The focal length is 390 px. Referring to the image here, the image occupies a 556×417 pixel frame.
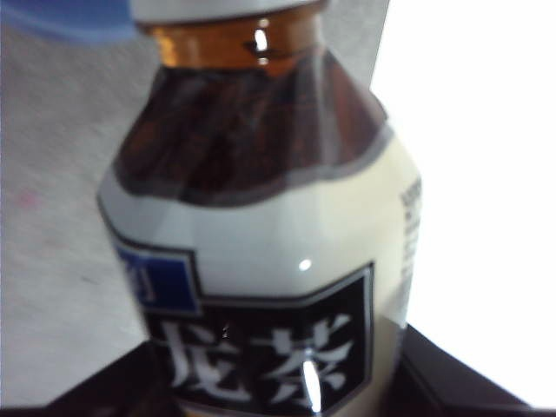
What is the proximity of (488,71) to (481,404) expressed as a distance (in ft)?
1.910

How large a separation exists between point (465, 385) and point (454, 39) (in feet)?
1.906

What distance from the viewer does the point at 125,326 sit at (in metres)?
0.350

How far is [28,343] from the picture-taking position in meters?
0.258

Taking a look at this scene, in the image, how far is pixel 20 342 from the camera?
0.251m

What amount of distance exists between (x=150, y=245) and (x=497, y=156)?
65.0 centimetres

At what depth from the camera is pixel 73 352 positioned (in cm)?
30.2

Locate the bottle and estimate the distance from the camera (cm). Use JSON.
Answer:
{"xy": [269, 260], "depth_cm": 4.6}

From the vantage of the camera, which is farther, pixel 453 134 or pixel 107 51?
pixel 453 134

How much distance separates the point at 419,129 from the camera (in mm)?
660

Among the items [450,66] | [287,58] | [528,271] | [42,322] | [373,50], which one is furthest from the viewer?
[528,271]

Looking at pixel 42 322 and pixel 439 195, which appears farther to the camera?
pixel 439 195

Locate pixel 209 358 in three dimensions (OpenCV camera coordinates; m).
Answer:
(-0.013, 0.026, 0.066)

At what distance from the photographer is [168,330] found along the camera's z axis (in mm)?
66

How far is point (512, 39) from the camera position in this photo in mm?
504

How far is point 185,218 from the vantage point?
1.88 inches

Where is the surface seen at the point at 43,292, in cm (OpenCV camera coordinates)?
(-15.4, 5.4, 25.0)

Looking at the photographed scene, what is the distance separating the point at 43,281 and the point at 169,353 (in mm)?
222
